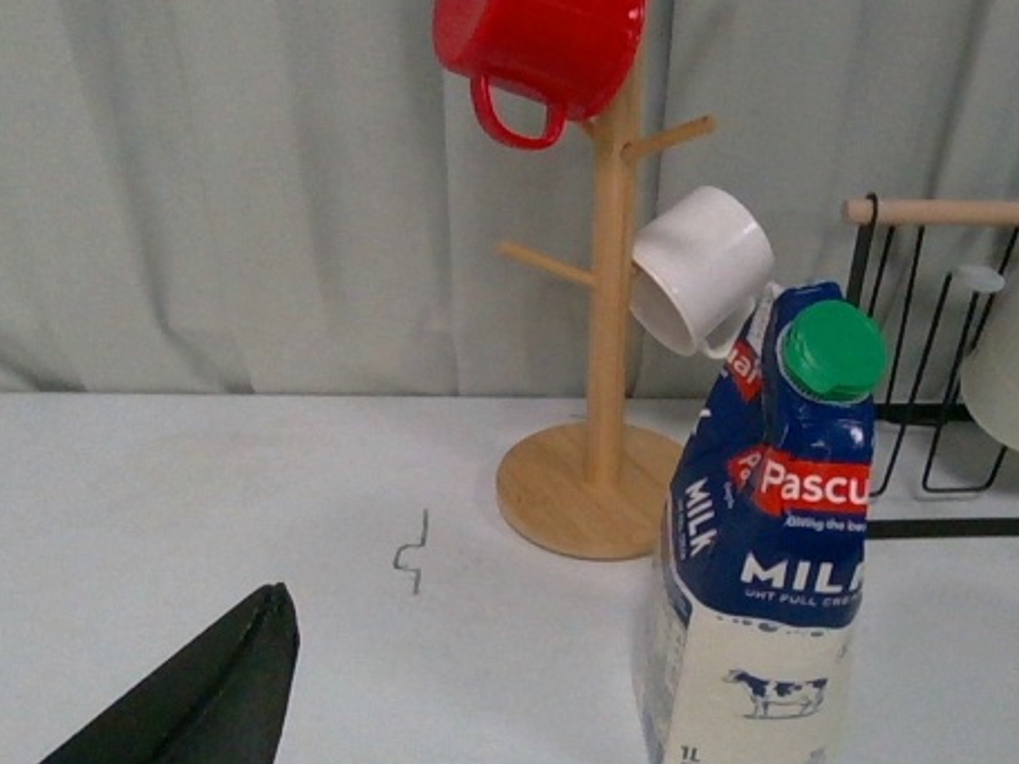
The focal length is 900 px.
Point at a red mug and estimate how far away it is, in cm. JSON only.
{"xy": [536, 10], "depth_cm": 35.2}
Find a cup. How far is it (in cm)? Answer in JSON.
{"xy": [702, 256], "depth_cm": 46.4}
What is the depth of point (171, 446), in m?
0.586
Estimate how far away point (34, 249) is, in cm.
54.6
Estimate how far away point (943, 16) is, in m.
0.483
